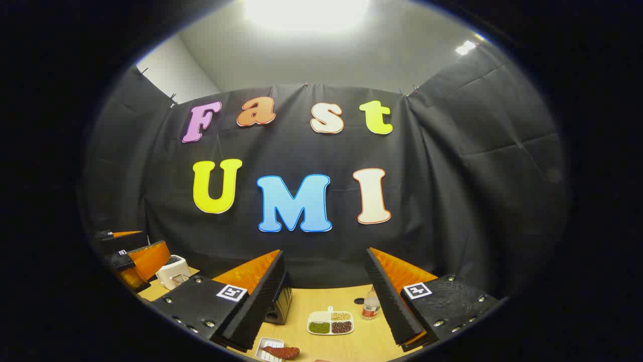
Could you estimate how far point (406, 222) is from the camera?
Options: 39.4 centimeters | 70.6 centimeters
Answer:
70.6 centimeters
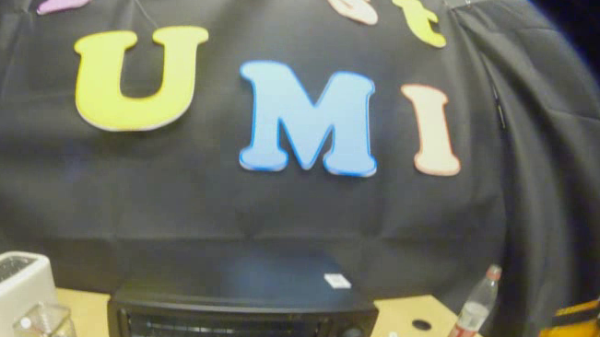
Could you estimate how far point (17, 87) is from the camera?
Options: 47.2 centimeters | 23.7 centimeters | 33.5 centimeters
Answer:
47.2 centimeters
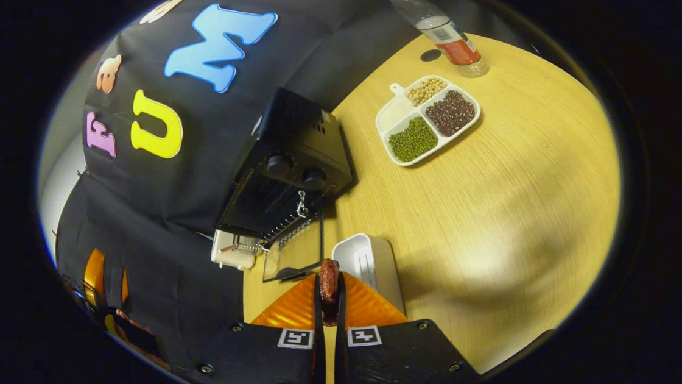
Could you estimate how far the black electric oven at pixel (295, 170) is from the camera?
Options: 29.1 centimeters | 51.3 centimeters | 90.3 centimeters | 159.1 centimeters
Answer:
29.1 centimeters
